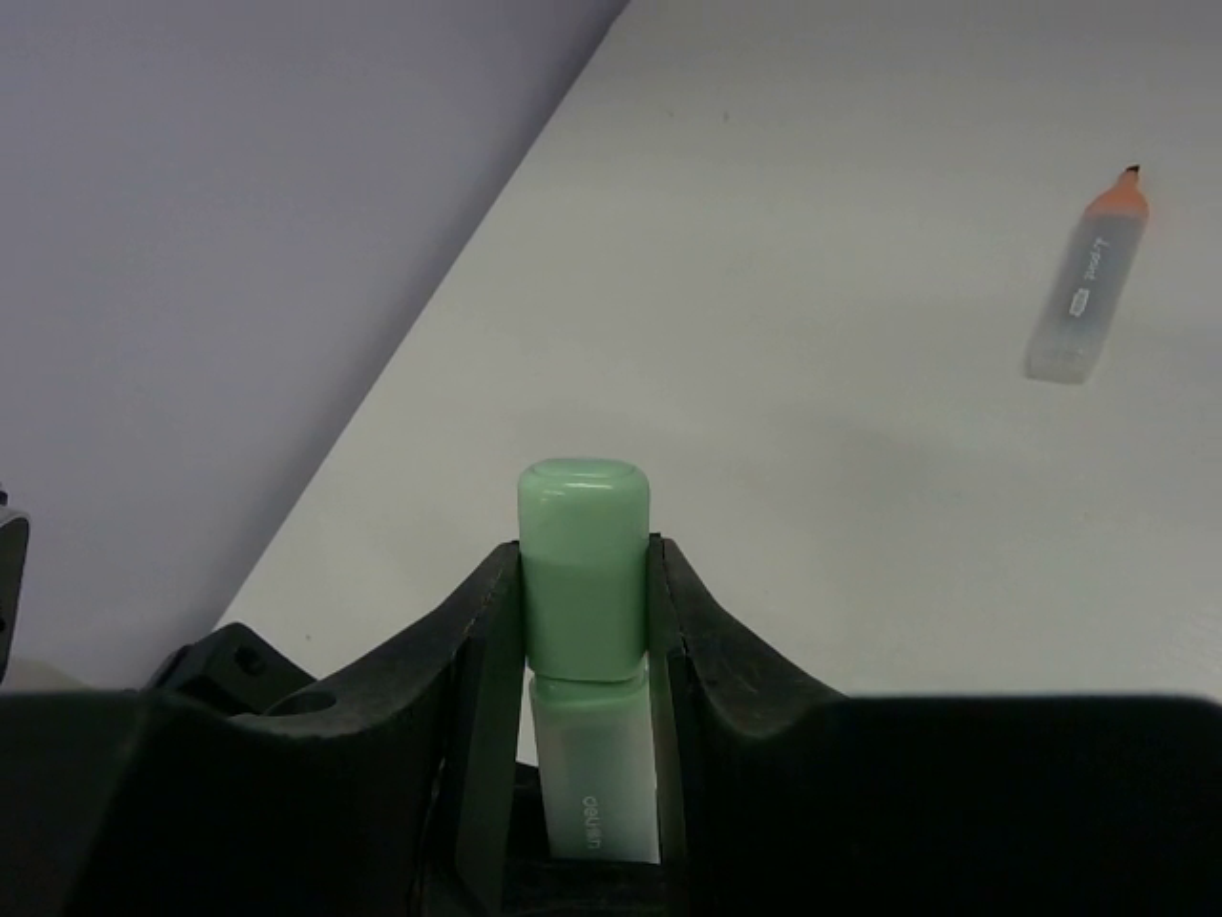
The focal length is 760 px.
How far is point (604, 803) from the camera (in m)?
0.152
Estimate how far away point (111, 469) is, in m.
0.496
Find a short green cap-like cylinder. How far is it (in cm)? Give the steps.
Position in the image: (583, 507)
Endpoints: (583, 459), (583, 681)
Span in pixels = 681 − 459 = 222 px
True span ≈ 4.2 cm
Distance from the camera = focal length × true span ÷ span in pixels = 760 × 4.2 ÷ 222 = 14.4 cm
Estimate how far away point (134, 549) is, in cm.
52.0
